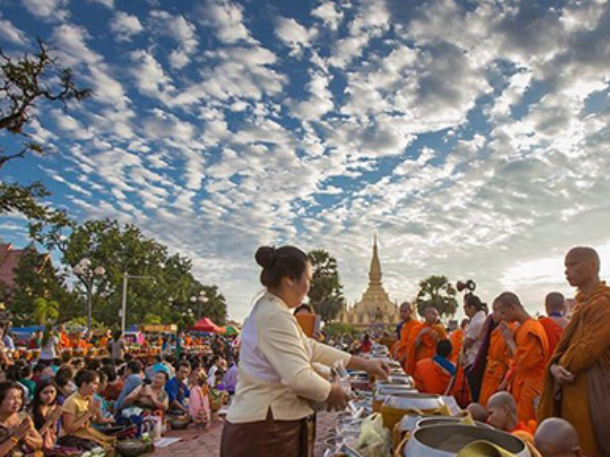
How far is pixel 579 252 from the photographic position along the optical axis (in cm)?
345

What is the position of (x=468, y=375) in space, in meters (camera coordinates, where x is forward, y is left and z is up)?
(5.88, -2.02, -1.81)

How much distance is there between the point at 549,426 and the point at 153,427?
7886 millimetres

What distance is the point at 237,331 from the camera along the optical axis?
113 feet

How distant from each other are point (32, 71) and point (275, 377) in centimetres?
1830

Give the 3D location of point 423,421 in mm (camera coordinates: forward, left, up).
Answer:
(1699, -418, -680)

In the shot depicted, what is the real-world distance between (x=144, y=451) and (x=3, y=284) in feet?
160

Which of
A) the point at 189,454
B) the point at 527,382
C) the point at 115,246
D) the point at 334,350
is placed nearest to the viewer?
the point at 334,350

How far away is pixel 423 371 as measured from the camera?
20.2 ft

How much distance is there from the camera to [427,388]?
600 cm

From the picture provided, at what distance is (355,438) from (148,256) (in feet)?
136

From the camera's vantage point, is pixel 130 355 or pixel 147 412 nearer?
pixel 147 412

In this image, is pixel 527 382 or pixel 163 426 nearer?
pixel 527 382

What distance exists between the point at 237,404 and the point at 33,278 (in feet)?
164

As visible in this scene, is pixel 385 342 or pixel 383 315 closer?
pixel 385 342

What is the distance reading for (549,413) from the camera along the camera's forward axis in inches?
128

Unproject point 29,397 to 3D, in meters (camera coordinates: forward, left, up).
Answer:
(8.36, 4.41, -2.74)

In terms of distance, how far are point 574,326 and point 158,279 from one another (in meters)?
41.8

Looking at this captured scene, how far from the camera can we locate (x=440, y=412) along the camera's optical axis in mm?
2056

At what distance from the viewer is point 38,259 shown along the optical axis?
47097mm

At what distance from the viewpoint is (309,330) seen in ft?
21.2

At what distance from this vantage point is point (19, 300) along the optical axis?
44.1 meters

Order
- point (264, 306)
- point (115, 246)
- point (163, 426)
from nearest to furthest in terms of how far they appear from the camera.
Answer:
point (264, 306), point (163, 426), point (115, 246)
